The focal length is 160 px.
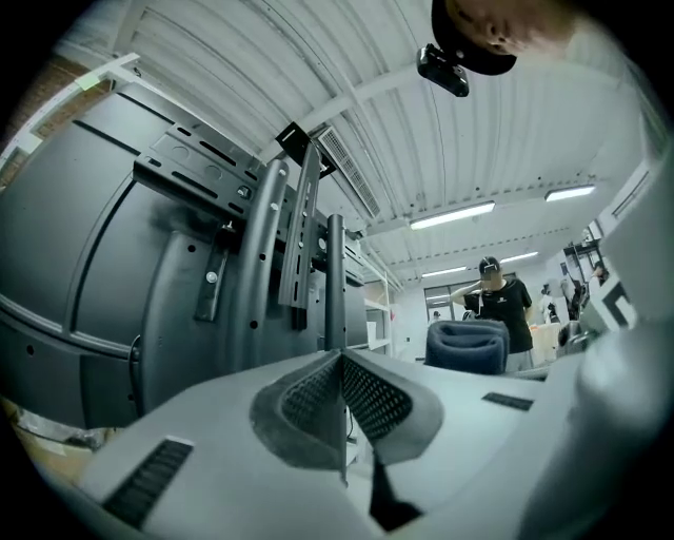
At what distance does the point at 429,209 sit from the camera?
2.139m

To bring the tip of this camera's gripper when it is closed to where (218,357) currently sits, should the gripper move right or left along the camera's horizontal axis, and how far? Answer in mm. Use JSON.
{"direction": "left", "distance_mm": 189}

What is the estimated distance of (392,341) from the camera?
2028mm

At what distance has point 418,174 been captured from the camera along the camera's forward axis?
5.316 ft

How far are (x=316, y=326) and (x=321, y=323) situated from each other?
3.0cm

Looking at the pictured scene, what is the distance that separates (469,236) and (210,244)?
12.835ft

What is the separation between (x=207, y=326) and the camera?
194mm

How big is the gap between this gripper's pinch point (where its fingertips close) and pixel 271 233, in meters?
0.194

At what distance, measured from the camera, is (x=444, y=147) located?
4.050ft

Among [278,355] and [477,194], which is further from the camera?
[477,194]

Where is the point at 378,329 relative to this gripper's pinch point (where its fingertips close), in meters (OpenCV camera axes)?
(0.564, 0.749, 1.992)

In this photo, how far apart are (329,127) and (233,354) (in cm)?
159.0

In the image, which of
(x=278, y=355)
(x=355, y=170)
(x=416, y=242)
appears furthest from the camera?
(x=416, y=242)

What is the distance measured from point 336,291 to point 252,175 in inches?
11.96

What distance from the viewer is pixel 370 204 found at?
1.812m

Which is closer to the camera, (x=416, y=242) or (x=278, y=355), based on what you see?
(x=278, y=355)

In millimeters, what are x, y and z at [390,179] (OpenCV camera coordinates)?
(646, -1128, 1738)

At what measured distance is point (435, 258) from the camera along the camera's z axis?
3.588m

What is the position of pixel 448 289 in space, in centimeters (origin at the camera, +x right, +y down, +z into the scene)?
(360.1, 57.4, 456.0)

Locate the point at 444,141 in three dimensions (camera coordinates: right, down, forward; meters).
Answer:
(1.109, -1.343, 1.180)

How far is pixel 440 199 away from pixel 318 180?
2254 millimetres

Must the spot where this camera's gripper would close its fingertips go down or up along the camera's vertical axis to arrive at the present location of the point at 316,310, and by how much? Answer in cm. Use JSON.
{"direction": "down", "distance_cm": 5.1}

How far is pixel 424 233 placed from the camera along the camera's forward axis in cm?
277.0

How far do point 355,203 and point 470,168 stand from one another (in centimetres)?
151.7

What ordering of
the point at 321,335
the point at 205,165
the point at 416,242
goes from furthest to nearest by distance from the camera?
the point at 416,242, the point at 321,335, the point at 205,165

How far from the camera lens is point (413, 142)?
1268mm

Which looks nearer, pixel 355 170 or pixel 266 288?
pixel 266 288
